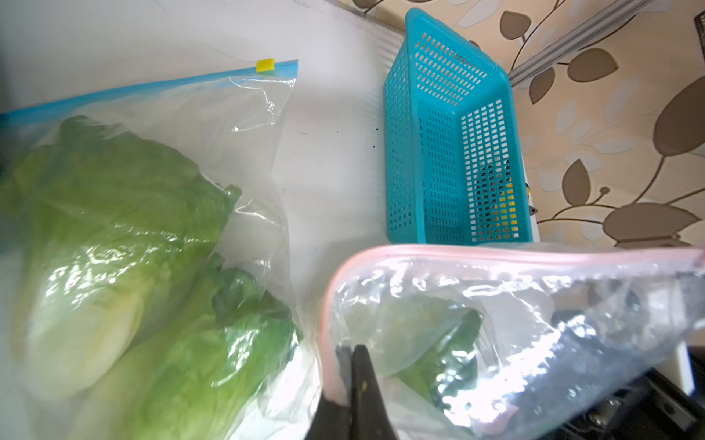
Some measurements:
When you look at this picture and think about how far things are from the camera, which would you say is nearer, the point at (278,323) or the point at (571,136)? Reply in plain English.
The point at (278,323) sits closer.
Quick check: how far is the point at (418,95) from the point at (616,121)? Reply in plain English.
Roughly 0.493 meters in a straight line.
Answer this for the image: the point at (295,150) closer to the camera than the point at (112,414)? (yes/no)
no
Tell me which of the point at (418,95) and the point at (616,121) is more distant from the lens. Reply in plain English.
The point at (616,121), I'd say.
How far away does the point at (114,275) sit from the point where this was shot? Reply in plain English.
The camera is 0.160 meters from the point at (114,275).
